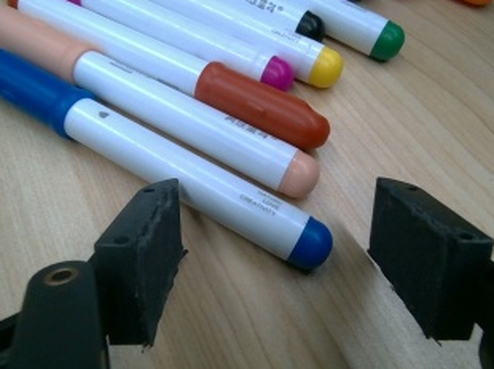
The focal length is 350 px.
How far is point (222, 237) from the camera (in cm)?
10.9
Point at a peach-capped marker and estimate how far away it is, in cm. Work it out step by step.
Position in the image: (249, 150)
Opposite edges: (139, 118), (157, 83)
Span in pixels = sqrt((157 - 139)^2 + (118 - 83)^2) = 39 px
Real span ≈ 1.3 cm
Depth = focal length * real span / span in pixels = 350 * 1.3 / 39 = 11.7 cm
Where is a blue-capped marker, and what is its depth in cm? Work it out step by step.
Position in the image: (263, 218)
Opposite edges: (137, 174), (158, 135)
Span in pixels = sqrt((158 - 137)^2 + (174 - 135)^2) = 44 px
Real span ≈ 1.4 cm
Depth = focal length * real span / span in pixels = 350 * 1.4 / 44 = 11.1 cm
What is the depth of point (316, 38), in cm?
13.8
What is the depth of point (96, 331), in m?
0.049
